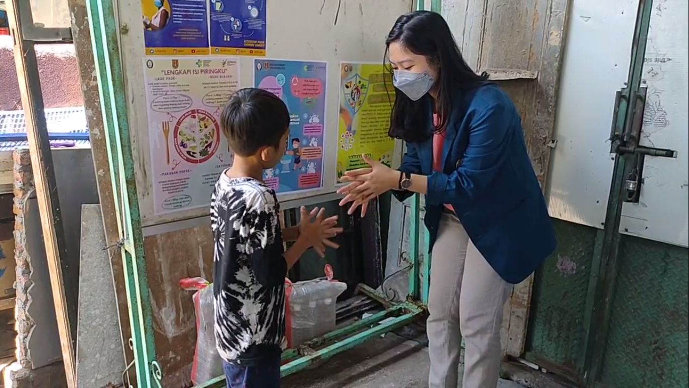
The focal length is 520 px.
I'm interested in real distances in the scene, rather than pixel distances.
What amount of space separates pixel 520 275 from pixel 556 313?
0.75 meters

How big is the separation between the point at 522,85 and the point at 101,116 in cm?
157

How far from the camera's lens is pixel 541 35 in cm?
197

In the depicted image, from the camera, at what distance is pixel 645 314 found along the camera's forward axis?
1884 mm

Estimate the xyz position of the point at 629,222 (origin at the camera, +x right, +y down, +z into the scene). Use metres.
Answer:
(1.01, 0.10, 1.83)

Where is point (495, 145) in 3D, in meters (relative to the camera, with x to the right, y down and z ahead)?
(0.41, -0.13, 1.41)

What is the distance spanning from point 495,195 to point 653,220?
70cm

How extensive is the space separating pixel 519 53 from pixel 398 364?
141 cm

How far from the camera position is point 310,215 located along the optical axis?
148cm

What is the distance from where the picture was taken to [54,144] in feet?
6.07

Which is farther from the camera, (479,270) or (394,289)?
(394,289)

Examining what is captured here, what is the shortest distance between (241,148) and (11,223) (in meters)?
1.24

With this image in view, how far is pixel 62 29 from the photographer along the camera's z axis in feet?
5.57

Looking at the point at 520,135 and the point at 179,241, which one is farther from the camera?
the point at 179,241

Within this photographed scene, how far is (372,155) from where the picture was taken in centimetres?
215

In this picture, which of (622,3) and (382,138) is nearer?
(622,3)

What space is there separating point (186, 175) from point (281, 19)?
60 cm

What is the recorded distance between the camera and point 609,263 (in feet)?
6.30

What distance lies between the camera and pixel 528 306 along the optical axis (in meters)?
2.20

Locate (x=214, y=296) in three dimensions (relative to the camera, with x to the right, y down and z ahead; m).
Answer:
(-0.36, 0.28, 1.41)

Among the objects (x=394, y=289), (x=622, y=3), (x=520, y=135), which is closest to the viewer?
(x=520, y=135)

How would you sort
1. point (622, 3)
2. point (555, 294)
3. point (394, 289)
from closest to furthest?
1. point (622, 3)
2. point (555, 294)
3. point (394, 289)

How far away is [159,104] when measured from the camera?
1.51 meters
